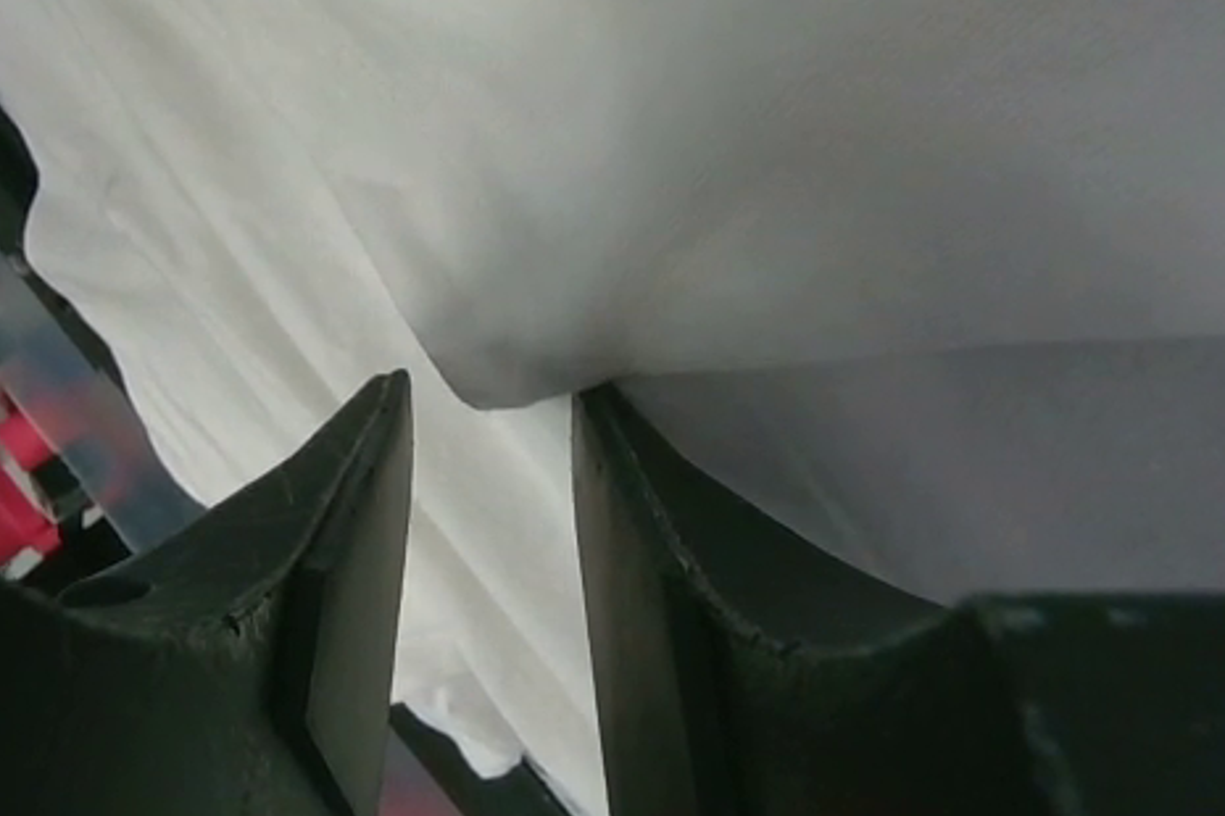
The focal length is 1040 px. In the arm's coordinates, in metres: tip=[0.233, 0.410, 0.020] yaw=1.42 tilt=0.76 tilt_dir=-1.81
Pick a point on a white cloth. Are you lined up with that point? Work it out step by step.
White cloth: at (546, 6)
Spot straight below the gripper: (528, 359)
Error right in the image ≈ 0.000 m
Error up in the image ≈ 0.060 m
Image right, in the arm's axes = (cos(yaw), sin(yaw)) = (cos(1.42), sin(1.42)) = (0.150, 0.989)
Image up, in the arm's axes = (-sin(yaw), cos(yaw)) = (-0.989, 0.150)
Move = error right × image right + error up × image up = 0.000 × (0.150, 0.989) + 0.060 × (-0.989, 0.150) = (-0.059, 0.009) m
Goal = tip + move = (0.233, 0.410) + (-0.059, 0.009) = (0.174, 0.419) m
Length of the move = √((-0.059)² + 0.009²) = 0.060 m
Lined up (within 0.02 m)? 0.060 ≥ 0.02, so no
